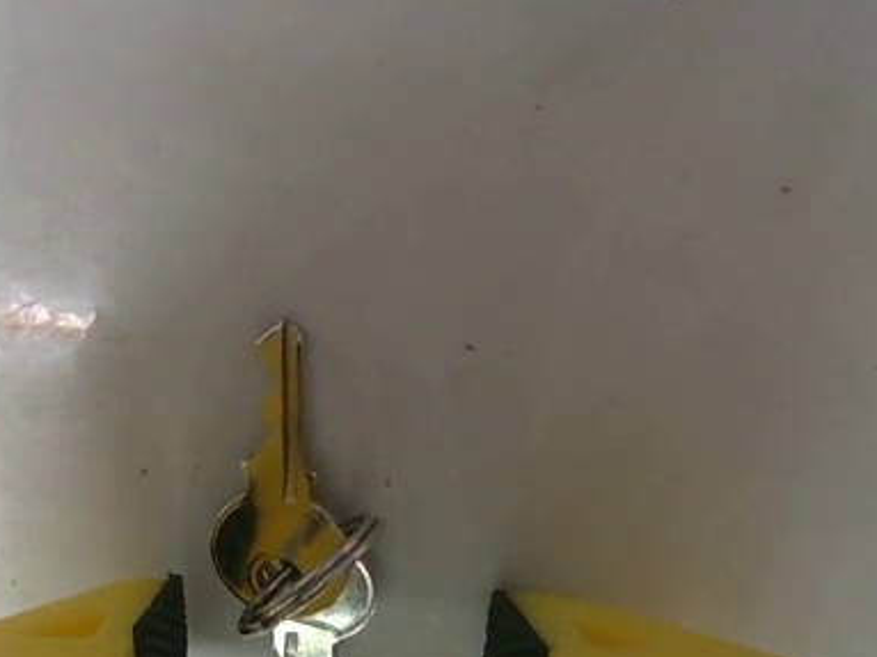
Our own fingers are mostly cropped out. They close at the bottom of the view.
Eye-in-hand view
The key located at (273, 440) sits 23 millimeters from the gripper's fingertips.
